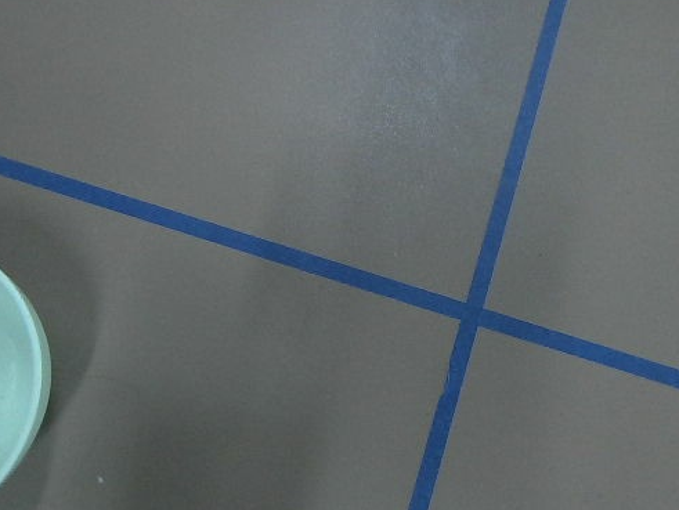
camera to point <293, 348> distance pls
roughly 0.340 metres
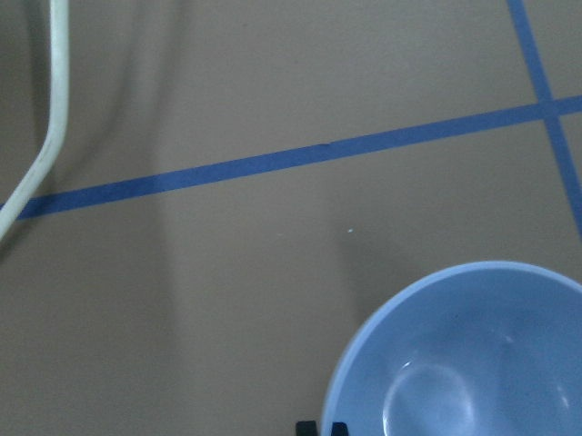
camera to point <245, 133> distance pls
roughly 0.242 metres
